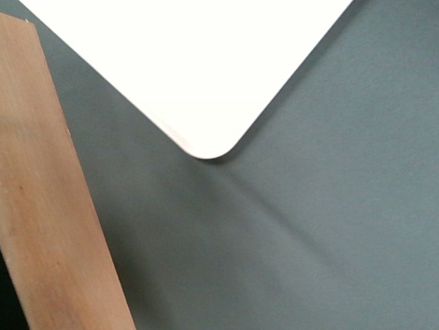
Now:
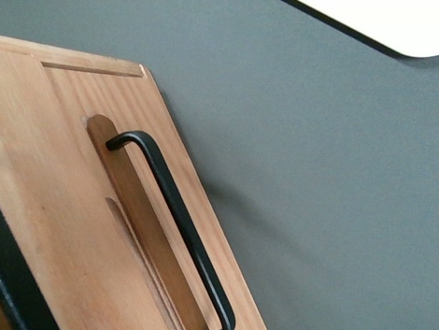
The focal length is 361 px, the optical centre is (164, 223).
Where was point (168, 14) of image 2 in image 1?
hidden
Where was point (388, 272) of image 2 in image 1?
[182, 313]
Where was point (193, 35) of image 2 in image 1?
hidden
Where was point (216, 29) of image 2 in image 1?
[69, 97]
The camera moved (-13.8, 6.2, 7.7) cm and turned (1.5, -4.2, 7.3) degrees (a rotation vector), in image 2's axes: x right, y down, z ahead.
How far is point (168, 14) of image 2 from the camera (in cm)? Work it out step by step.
Same point in image 1: hidden, so can't triangulate
Depth ≈ 34.0 cm
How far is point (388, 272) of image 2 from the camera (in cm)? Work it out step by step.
Same point in image 1: (182, 313)
Lens distortion: small
With the camera's turn undone = (182, 313) rotated by (-1.5, 4.2, -7.3) degrees = (221, 319)
Disparity in x = 221 − 388 = -167 px
Pixels from centre = 221 − 164 = 57 px
Depth = (focal length × move right − pixels from centre × move ahead) / disparity = (361 × (-13.8) − 57 × 7.7) / (-167) = (-4981.8 − 438.9) / (-167) = -5420.7 / (-167) = 32.5 cm
